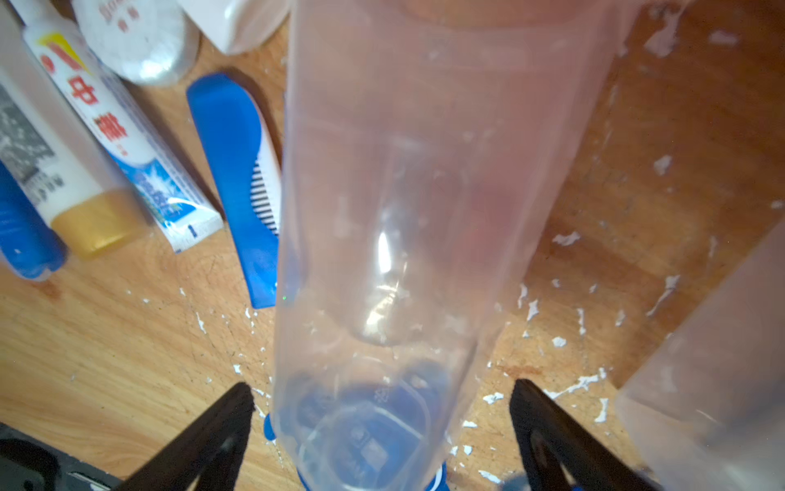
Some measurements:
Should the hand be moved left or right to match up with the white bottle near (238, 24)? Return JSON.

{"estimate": "left"}

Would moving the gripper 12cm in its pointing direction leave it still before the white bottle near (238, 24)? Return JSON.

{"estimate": false}

